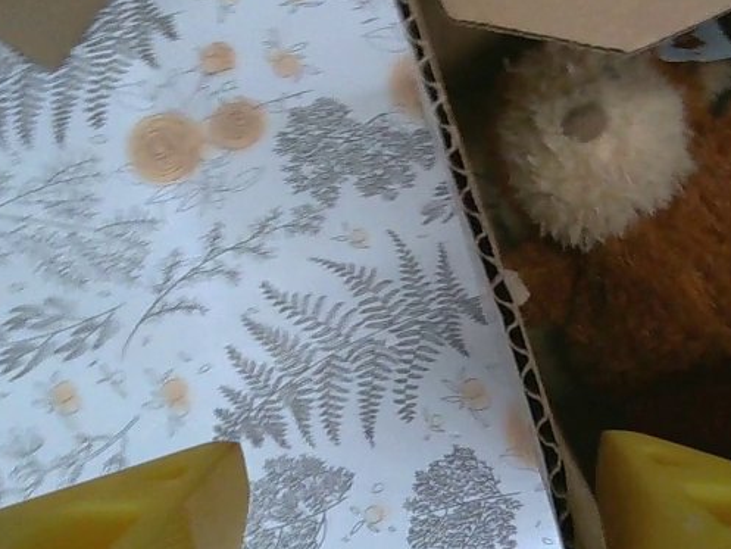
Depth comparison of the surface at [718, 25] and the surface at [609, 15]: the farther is the surface at [718, 25].
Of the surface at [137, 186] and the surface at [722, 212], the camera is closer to the surface at [722, 212].
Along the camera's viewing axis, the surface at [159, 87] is 320 mm out.
